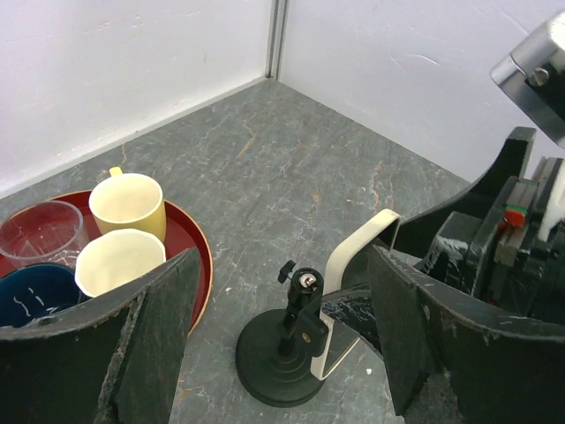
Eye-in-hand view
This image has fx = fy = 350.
Taking depth into account, what's the distance between the point at 186,238 and the point at 408,379 (mm)? A rough figure will do. Just the number. 438
Depth estimate for the point at 408,379, please. In mm, please. A rough figure will do. Just the number. 100
What's the depth of the point at 348,51 in this frame (mm)? A rough figure will do. Just the number. 753
Distance of the point at 431,150 relative to the point at 348,51 (mm)? A rough figure will do. Just the number. 281
Estimate the true distance between the point at 233,44 and the point at 82,81. In mm, please. A rough figure will do. Just the number. 339
Quick one: depth of the point at 82,81 (mm)? A rough figure will do. Just the number. 547
Find the depth of the point at 431,150. In mm, please. A rough figure will do. Just the number. 744
